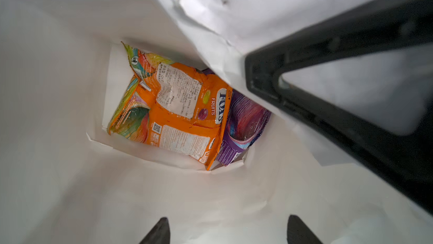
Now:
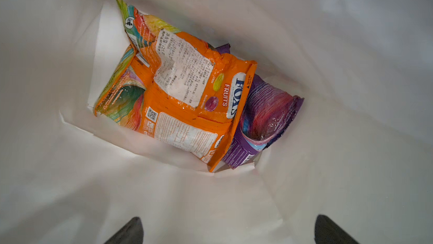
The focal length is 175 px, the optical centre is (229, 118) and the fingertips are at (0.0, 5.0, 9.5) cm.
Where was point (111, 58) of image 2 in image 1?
[119, 88]
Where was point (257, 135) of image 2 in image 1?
[241, 137]
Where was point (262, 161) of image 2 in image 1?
[248, 158]
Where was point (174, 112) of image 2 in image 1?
[175, 123]
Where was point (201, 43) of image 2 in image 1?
[190, 69]
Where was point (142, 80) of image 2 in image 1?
[146, 102]
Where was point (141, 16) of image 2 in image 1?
[143, 55]
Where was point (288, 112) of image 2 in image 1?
[263, 116]
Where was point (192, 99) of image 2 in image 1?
[187, 112]
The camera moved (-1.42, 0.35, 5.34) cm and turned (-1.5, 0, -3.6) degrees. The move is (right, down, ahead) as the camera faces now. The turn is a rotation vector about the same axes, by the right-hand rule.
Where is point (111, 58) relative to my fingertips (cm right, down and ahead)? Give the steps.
Same point in image 1: (119, 88)
Lens distortion: small, but non-square pixels can throw off triangulation
Depth ≈ 22.0 cm
Right of the camera ≈ -14.7 cm
Down from the camera ≈ -7.1 cm
Offset = (right, down, depth) − fingertips = (-14.7, -7.1, 22.0) − (0.0, 5.0, 9.5) = (-14.7, -12.1, 12.5) cm
Between the fingers? no
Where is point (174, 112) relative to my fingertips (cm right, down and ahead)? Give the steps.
Same point in image 1: (175, 123)
Lens distortion: small
Corrected for the turn = (175, 123) rotated by (1.5, 0, 3.6) degrees = (175, 115)
Parallax in y = 115 − 112 = 3 px, too small to triangulate
Depth ≈ 19.3 cm
Right of the camera = (x − centre x) × depth / focal length = (174 − 229) × 19.3 / 175 = -6.1 cm
Down from the camera = (y − centre y) × depth / focal length = (112 − 118) × 19.3 / 175 = -0.7 cm
Offset = (right, down, depth) − fingertips = (-6.1, -0.7, 19.3) − (0.0, 5.0, 9.5) = (-6.1, -5.7, 9.8) cm
Between the fingers? no
